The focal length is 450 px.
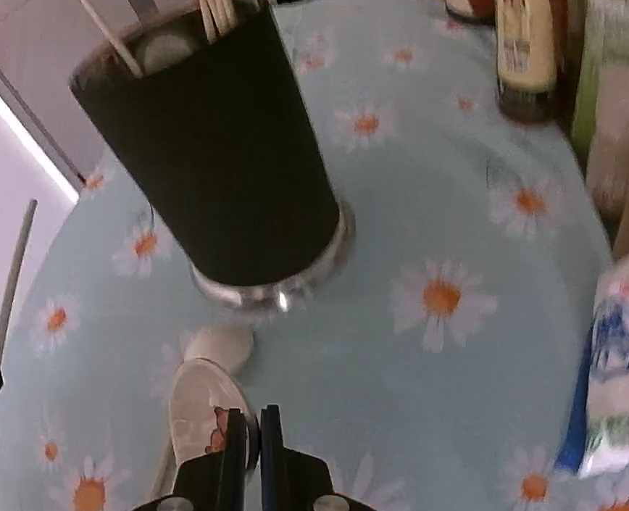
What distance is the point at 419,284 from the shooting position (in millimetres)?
259

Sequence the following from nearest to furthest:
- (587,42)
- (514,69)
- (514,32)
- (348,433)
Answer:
1. (348,433)
2. (587,42)
3. (514,32)
4. (514,69)

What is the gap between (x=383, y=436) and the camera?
8.14 inches

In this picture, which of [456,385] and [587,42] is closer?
[456,385]

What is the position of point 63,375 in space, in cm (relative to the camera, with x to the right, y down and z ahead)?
(-18.3, 8.5, 28.1)

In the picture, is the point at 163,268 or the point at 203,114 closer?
the point at 203,114

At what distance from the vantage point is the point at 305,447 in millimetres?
212

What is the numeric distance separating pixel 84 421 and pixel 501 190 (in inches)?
12.77

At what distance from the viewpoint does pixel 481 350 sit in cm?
22.3

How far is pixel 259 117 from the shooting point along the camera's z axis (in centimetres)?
19.9

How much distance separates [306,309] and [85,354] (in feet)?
0.546

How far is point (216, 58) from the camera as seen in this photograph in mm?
170

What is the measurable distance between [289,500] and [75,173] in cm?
187.2

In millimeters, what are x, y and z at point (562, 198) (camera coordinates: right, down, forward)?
(171, -43, 270)

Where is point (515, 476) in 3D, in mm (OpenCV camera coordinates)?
(99, 99, 177)

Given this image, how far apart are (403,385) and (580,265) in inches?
5.24

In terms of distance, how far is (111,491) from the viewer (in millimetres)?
215

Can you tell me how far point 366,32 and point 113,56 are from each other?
1.222 feet

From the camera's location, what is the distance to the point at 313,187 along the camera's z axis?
251 millimetres

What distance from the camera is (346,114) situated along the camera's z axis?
39.2cm

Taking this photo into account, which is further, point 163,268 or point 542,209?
point 163,268

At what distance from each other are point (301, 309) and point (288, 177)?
0.083 m

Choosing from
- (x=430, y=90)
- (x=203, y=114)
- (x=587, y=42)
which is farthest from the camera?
(x=430, y=90)
